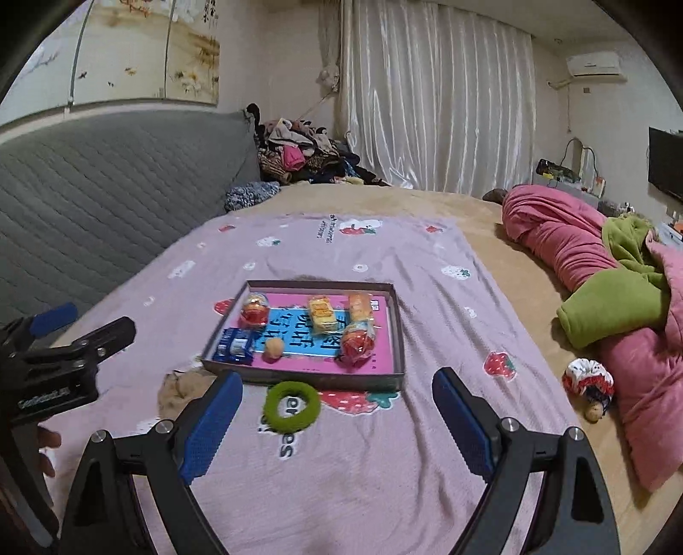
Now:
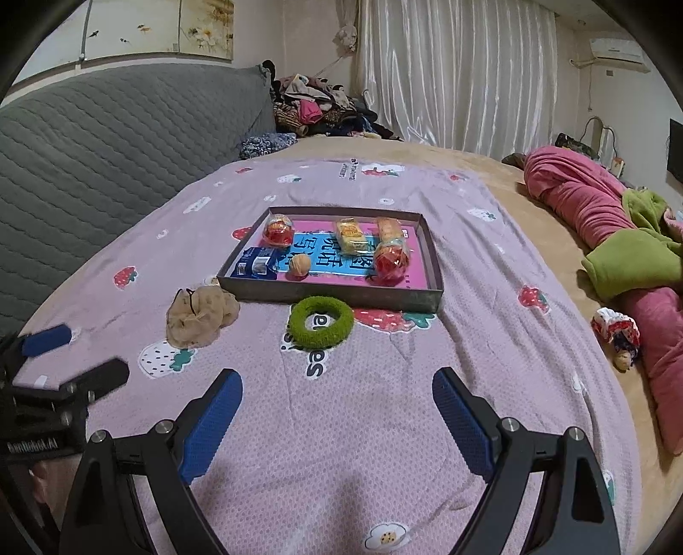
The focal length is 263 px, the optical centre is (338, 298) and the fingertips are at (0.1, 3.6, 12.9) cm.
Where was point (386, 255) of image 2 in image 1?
[351, 341]
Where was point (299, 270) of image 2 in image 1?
[273, 354]
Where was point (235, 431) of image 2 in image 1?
[220, 500]
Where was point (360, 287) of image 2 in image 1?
[327, 373]
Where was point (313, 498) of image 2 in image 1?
[282, 554]
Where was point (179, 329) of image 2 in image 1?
[169, 409]
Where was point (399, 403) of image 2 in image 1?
[356, 482]
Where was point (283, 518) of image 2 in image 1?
out of view
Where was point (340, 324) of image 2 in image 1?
[309, 410]
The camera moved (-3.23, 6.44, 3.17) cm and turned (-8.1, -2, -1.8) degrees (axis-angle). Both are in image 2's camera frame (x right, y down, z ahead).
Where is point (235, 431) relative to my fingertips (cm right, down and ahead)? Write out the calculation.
Same point in image 1: (220, 500)
Lens distortion: too large to triangulate
Depth ≈ 19.8 cm
Right of the camera ≈ -9.1 cm
Down from the camera ≈ 11.8 cm
From the fingertips = (right, down, depth) − fingertips = (-9.1, 11.8, 19.8) − (0.1, 3.6, 12.9) = (-9.2, 8.2, 6.9) cm
Between the fingers? no
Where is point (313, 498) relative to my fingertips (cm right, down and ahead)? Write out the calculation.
Same point in image 1: (282, 554)
Lens distortion: too large to triangulate
Depth ≈ 15.5 cm
Right of the camera ≈ -1.9 cm
Down from the camera ≈ 15.0 cm
From the fingertips = (right, down, depth) − fingertips = (-1.9, 15.0, 15.5) − (0.1, 3.6, 12.9) = (-2.0, 11.4, 2.6) cm
Between the fingers? no
